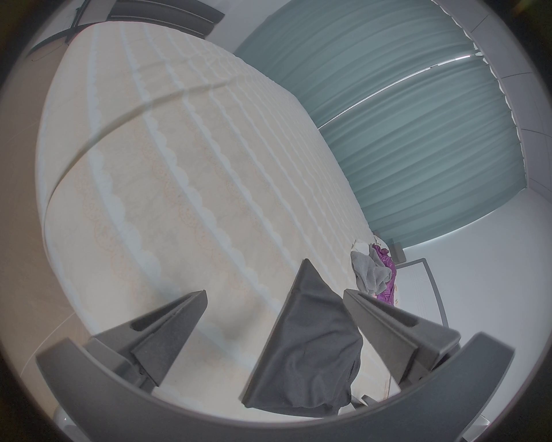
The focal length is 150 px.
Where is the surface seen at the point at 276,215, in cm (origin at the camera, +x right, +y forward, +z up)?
(0.2, 25.0, 0.9)

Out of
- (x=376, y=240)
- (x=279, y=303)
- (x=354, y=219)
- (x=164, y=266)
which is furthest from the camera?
(x=376, y=240)

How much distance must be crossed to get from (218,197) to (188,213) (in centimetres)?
4.6

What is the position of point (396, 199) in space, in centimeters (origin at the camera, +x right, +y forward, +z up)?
(127.7, 130.2, 22.3)

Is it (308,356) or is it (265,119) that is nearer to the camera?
(308,356)

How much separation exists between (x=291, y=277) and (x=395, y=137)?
1.644m

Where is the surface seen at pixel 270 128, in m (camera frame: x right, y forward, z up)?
(-0.014, 0.365, 0.249)

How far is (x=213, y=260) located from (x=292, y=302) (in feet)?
0.395

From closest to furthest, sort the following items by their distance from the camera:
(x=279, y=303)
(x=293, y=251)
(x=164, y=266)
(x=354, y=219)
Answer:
(x=164, y=266)
(x=279, y=303)
(x=293, y=251)
(x=354, y=219)

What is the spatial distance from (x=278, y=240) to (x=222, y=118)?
9.54 inches

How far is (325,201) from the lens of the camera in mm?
469

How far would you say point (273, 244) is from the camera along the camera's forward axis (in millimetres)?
221

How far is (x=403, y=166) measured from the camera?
113.2cm

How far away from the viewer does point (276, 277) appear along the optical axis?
0.200 m

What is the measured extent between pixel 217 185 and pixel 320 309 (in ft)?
0.794

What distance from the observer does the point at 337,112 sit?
1.202 metres

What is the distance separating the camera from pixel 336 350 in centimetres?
21.6

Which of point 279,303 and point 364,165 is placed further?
point 364,165

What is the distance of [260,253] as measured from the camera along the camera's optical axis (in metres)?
0.194

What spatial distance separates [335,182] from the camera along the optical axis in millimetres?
712

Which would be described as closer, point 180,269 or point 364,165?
point 180,269

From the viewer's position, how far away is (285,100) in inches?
27.27

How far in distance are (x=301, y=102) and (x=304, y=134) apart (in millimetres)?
1088
